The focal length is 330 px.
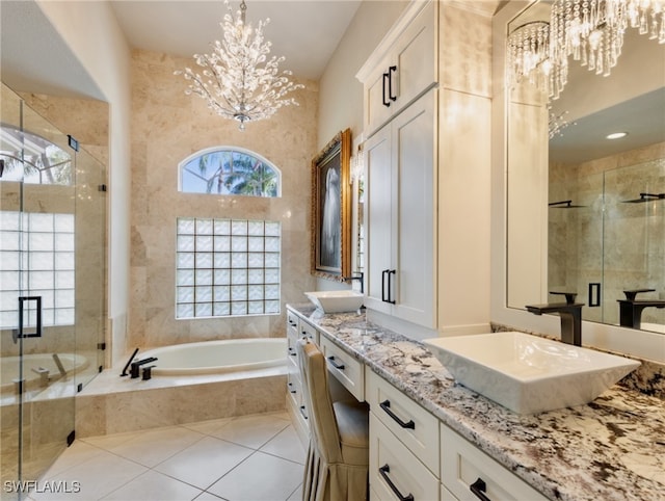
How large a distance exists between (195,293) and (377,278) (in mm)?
2747

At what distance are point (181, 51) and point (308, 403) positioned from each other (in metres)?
3.94

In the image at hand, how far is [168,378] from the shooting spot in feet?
9.28

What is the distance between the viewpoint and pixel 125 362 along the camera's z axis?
3158mm

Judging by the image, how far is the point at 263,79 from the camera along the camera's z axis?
8.70 feet

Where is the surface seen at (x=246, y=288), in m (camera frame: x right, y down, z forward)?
(-1.06, 0.47, 4.15)

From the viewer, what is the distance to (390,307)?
181 cm

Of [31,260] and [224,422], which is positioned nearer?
[31,260]

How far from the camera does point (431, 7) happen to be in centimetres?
149

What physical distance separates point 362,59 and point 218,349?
328 centimetres

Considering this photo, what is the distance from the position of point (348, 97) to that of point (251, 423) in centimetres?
304

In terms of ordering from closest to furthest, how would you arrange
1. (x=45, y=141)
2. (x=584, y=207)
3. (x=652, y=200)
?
(x=652, y=200) → (x=584, y=207) → (x=45, y=141)

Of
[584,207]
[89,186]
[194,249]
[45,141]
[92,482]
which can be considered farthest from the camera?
[194,249]

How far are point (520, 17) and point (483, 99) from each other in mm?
348

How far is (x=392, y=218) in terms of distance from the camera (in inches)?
71.0

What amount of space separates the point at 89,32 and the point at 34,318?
6.87ft

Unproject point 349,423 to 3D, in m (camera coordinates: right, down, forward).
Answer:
(0.08, 0.85, 1.63)

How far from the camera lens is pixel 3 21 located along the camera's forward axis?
1.88 meters

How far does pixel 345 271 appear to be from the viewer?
310 cm

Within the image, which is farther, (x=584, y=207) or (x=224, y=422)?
(x=224, y=422)

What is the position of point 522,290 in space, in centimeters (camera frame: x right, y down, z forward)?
(83, 17, 146)

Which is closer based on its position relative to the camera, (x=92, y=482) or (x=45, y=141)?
(x=92, y=482)

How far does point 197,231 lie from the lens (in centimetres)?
395
